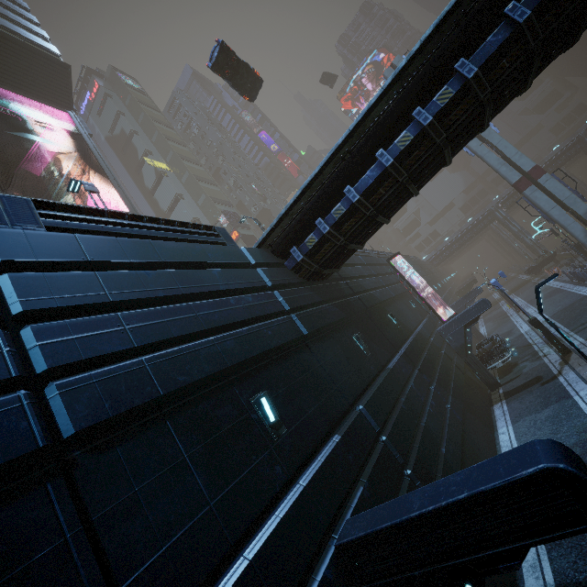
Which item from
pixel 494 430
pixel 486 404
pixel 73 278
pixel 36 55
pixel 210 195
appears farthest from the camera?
pixel 210 195

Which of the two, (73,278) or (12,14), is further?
(12,14)

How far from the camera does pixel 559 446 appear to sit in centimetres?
350

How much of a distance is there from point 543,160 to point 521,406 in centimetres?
6251

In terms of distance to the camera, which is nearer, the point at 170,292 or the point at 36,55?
the point at 170,292

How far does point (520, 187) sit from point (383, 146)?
79.0 ft

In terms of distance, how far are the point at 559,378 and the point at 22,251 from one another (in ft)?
69.3

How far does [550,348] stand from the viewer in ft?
61.4

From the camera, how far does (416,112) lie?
314 inches

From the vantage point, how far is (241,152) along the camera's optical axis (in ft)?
248

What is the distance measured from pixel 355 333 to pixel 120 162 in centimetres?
6537

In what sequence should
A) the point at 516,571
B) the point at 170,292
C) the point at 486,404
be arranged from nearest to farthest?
the point at 170,292 → the point at 516,571 → the point at 486,404

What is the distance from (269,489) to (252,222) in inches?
2638

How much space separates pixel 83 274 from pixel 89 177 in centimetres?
3103

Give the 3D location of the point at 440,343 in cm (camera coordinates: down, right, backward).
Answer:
(315, 926, -1847)

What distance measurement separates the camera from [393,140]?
8.77 meters

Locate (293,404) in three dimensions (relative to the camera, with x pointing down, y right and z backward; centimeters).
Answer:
(249, 1, -660)

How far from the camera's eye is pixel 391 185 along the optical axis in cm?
893

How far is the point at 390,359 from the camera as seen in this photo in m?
12.6

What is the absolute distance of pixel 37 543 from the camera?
292cm

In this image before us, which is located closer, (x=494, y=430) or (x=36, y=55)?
(x=494, y=430)

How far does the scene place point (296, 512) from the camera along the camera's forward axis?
15.4 feet

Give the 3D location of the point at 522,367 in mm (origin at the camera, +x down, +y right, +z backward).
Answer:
(4772, 14790, -18969)
